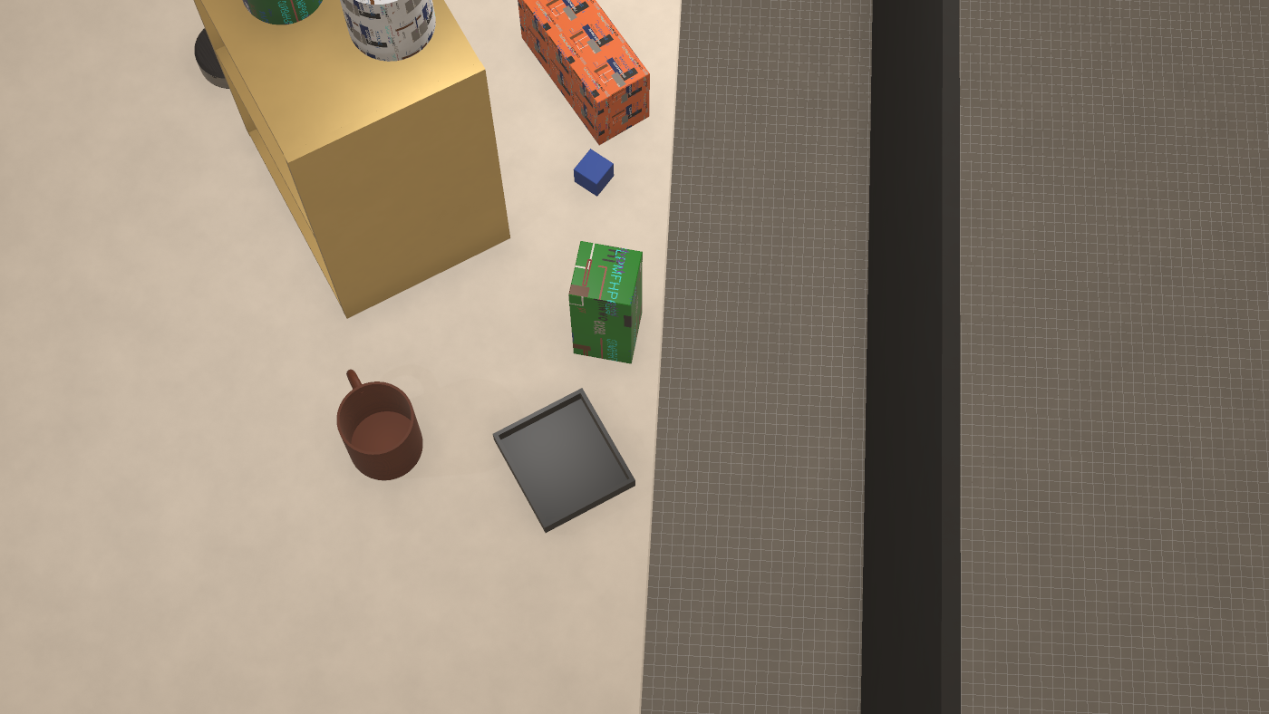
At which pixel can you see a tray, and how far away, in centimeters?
(564, 459), 219.2 centimeters

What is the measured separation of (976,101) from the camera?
10.174 ft

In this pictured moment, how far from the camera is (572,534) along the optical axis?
216.4 cm

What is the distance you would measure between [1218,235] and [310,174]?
1660 mm

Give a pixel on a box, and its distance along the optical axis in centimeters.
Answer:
[587,63], 225.5 centimeters

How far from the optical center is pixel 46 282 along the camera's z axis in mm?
2275

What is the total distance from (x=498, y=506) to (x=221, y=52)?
0.597m

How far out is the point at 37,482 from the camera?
86.09 inches

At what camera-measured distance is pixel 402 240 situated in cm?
215.3

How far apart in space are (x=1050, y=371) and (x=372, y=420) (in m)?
1.188

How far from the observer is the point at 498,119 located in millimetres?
2351

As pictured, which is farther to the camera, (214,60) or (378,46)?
(214,60)

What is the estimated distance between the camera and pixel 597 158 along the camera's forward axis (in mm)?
2294

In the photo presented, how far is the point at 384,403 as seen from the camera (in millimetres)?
2187

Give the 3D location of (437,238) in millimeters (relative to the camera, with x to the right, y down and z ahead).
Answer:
(-226, -135, 2194)

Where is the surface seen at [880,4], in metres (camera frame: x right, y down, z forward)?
(0.389, -0.558, 3.028)

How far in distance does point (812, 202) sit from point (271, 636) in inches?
49.99

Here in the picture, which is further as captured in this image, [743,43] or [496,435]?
[743,43]

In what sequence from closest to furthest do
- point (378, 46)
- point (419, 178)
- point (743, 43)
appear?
1. point (378, 46)
2. point (419, 178)
3. point (743, 43)
